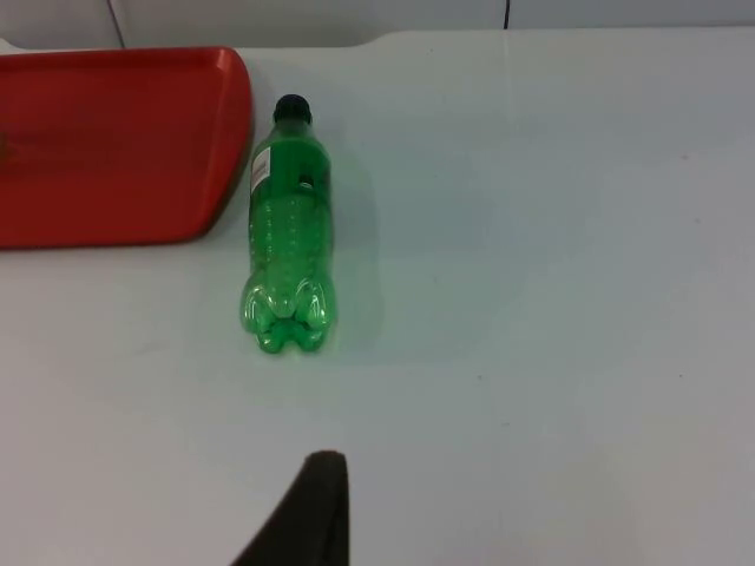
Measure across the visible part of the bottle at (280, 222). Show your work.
Real span ≈ 5.7 cm
Edge pixels: (249, 224), (332, 221)
Apparent span = √((332 - 249)² + (224 - 221)²) = 83 px
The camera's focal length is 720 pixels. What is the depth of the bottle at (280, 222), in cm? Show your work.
Distance from the camera = focal length · real span / apparent span = 720 · 5.7 / 83 = 49.4 cm
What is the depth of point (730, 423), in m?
0.436
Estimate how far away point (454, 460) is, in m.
0.427
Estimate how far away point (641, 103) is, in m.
0.640
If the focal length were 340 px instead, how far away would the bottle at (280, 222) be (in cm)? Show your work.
Distance from the camera = focal length · real span / apparent span = 340 · 5.7 / 83 = 23.3 cm
